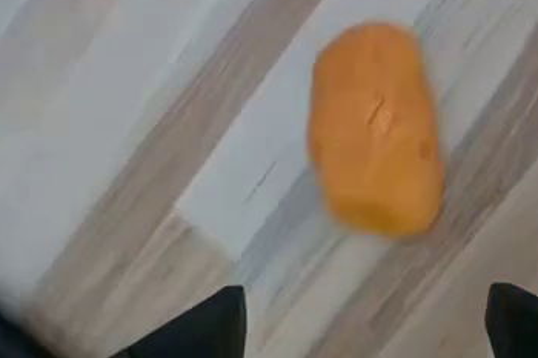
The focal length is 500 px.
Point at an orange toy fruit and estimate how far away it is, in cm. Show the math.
Location: (374, 152)
Edge pixels: (358, 24), (386, 234)
Size in pixels = sqrt((386 - 358)^2 + (234 - 24)^2) = 212 px
Real size: about 8.9 cm
Depth = focal length * real size / size in pixels = 500 * 8.9 / 212 = 21.0 cm
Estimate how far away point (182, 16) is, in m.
0.257
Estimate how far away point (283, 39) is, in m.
0.252
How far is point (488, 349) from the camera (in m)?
0.251
